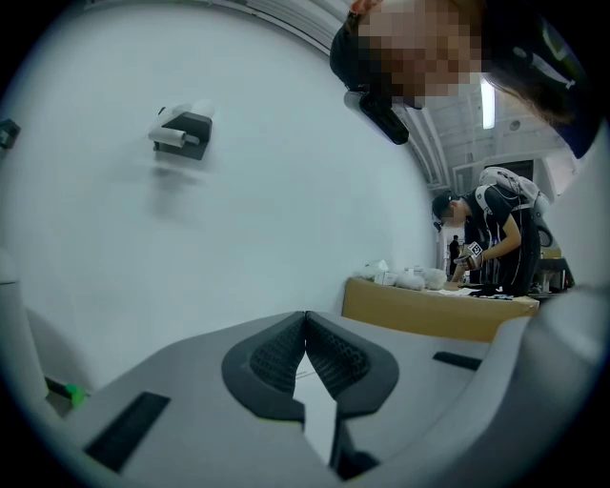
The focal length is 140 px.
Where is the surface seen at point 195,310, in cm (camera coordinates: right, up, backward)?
(-36.0, -22.4, -37.7)

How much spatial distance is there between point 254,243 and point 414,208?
1.902m

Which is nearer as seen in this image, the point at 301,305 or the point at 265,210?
the point at 265,210

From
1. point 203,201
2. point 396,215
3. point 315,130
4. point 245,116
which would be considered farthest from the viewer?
point 396,215

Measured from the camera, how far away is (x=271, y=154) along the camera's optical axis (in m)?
0.531

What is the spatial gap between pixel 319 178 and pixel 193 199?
21.45 inches

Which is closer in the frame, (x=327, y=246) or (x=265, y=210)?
(x=265, y=210)

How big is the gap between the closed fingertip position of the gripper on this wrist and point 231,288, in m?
0.441

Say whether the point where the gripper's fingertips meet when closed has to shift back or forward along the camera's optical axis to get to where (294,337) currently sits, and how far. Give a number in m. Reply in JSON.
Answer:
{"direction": "back", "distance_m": 0.020}

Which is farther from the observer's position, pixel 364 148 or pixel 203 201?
pixel 364 148

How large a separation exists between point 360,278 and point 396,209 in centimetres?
83.4

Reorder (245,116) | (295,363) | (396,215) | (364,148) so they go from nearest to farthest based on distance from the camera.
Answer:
(295,363)
(245,116)
(364,148)
(396,215)

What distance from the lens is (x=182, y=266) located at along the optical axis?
0.364 meters

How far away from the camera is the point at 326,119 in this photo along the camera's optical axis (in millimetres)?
718

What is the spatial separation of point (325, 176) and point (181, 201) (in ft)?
2.051

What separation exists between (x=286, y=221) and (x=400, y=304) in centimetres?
56.7

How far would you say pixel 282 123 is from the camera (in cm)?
55.8

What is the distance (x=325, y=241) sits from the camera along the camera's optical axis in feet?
2.234

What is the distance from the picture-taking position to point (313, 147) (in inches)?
25.67

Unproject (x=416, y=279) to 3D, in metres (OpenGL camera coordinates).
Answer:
(0.482, -0.167, -0.532)

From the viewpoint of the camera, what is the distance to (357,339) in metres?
0.066

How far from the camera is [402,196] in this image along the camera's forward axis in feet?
4.256

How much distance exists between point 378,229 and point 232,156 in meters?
0.972

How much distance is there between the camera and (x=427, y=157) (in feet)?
6.495

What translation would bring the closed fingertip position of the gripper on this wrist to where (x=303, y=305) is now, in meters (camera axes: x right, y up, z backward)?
(-0.019, -0.231, -0.500)

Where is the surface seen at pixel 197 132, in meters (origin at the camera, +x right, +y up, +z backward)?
(-0.351, 0.354, -0.334)

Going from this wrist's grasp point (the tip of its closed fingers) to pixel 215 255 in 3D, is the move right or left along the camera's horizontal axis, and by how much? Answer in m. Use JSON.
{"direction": "left", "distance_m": 0.302}
